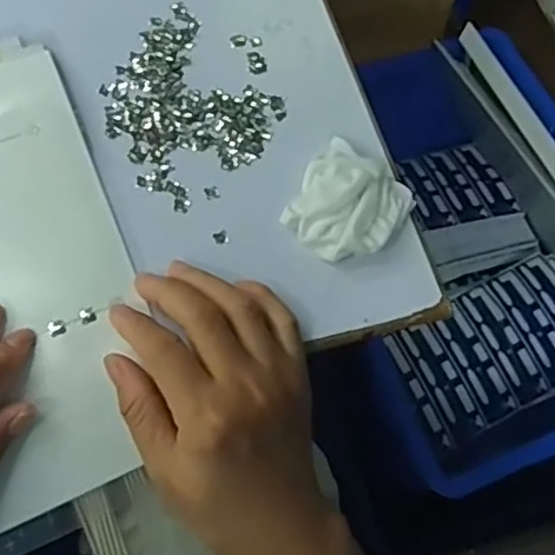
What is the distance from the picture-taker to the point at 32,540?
13.51 inches

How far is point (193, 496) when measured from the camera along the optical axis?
1.092ft

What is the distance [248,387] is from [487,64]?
23.27 inches

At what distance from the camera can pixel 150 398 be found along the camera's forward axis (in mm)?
341

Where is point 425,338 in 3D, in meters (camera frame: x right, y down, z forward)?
(0.167, 0.063, 0.800)

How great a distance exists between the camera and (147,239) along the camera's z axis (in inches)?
15.32

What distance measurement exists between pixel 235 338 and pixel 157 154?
0.434ft

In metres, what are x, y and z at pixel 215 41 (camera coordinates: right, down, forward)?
(-0.043, -0.161, 0.441)

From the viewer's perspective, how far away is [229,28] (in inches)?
17.54

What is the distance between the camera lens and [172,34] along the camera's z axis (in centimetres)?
43.9

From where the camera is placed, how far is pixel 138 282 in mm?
368

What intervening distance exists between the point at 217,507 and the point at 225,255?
0.13 metres

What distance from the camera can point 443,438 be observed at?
78.8 centimetres

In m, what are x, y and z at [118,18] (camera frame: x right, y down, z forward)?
(-0.110, -0.178, 0.439)

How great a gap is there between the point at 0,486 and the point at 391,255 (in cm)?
23.5

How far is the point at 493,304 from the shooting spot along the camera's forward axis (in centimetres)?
82.4

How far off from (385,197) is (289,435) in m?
0.14

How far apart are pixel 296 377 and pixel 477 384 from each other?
0.49 m
